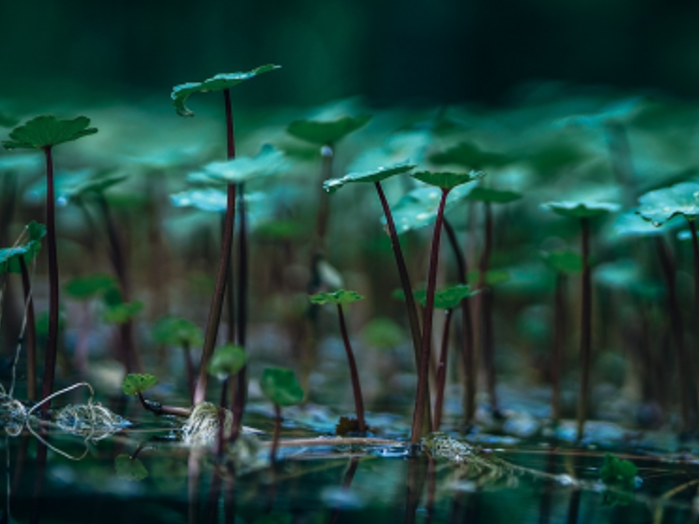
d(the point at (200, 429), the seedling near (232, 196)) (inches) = 2.6
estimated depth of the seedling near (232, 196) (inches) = 8.8
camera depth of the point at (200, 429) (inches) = 8.1
